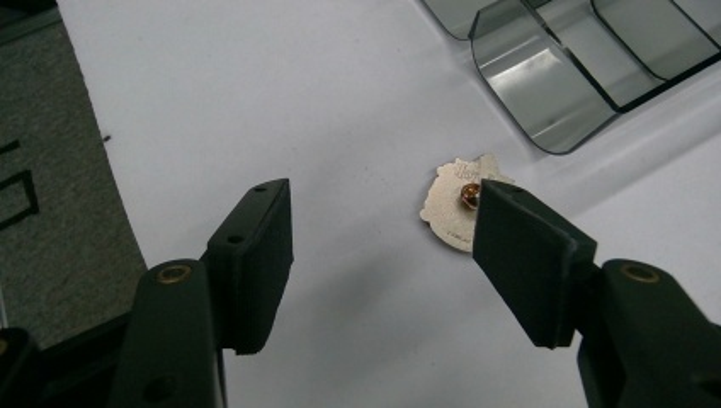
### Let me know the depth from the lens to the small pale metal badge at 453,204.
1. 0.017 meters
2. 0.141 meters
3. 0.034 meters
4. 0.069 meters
2

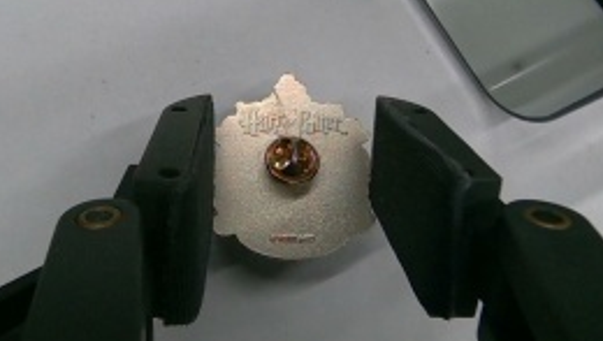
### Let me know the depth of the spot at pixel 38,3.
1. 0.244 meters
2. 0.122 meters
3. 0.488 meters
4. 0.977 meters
2

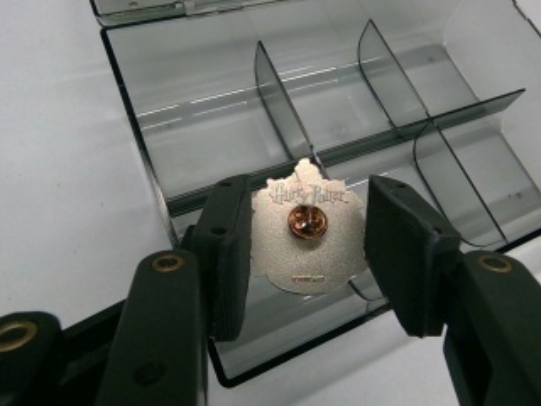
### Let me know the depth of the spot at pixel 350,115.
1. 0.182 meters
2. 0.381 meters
1

